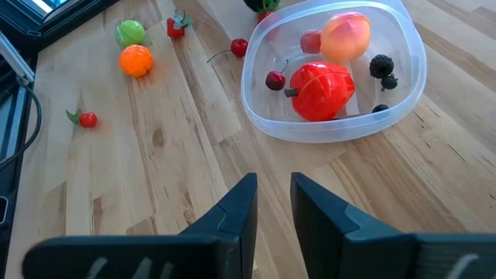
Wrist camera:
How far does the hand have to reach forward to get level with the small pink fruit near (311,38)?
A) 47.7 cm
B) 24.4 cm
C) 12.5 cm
B
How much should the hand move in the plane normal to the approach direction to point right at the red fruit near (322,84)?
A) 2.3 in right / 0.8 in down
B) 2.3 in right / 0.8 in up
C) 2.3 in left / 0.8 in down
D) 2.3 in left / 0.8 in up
B
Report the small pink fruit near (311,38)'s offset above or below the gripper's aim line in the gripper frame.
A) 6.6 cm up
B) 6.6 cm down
A
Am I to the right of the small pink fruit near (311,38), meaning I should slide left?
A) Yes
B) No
B
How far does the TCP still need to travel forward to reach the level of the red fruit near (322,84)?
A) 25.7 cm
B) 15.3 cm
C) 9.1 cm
B
